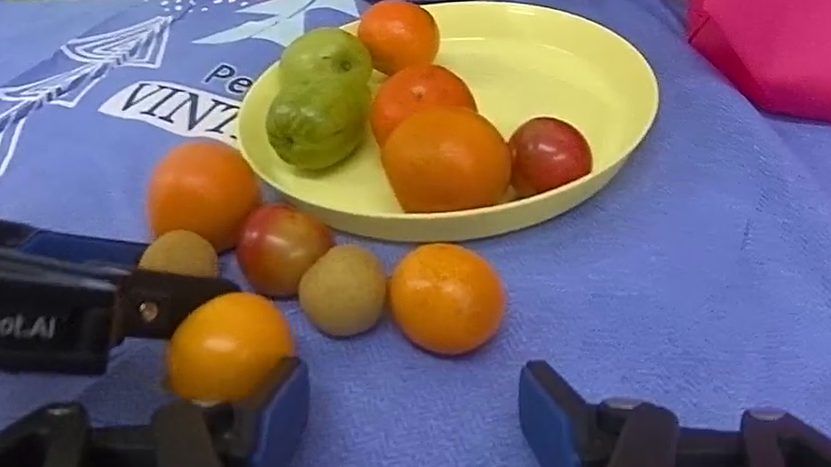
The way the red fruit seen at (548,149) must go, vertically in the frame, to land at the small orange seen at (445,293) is down.
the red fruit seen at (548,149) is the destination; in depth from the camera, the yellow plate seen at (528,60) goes closer
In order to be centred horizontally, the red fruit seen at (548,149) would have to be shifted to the left.
